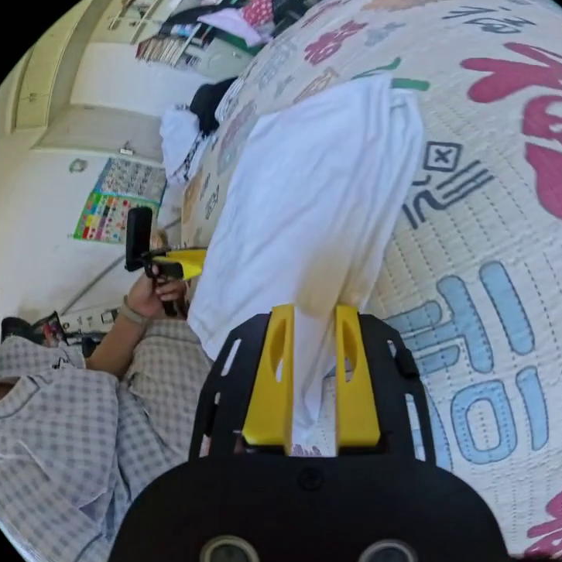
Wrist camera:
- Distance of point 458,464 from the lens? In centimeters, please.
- 7.3 centimeters
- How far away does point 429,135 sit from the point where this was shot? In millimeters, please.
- 119 millimeters
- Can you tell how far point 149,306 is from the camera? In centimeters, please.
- 43.6 centimeters
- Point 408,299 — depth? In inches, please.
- 4.9 inches
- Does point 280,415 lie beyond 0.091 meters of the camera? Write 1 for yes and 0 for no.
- 0
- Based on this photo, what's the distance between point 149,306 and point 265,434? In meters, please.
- 0.475 meters
